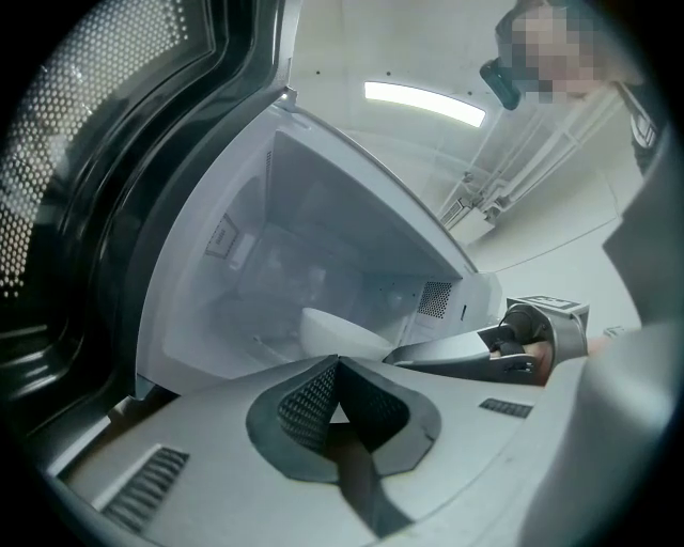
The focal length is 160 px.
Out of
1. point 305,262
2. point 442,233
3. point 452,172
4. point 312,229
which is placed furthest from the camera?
point 452,172

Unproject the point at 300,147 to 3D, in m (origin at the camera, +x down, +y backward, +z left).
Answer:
(-0.099, -0.104, 0.032)

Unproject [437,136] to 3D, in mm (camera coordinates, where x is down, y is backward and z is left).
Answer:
(-1955, -1654, -1344)

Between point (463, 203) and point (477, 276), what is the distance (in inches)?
108.29

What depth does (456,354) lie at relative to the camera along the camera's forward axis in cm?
8.4

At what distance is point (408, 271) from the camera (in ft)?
0.89

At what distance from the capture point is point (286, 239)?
1.138ft

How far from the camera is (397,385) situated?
0.07 meters

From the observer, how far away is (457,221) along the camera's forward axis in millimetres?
2370

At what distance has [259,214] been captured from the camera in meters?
0.23

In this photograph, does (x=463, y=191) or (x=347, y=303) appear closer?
(x=347, y=303)

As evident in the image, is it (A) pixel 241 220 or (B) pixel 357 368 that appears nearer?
(B) pixel 357 368

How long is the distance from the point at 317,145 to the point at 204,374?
0.20 metres

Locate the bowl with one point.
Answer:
(337, 332)

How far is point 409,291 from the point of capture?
0.27 meters

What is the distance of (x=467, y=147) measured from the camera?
61.57 inches

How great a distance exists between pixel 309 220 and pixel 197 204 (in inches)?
7.56

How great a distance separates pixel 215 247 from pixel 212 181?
14.1cm
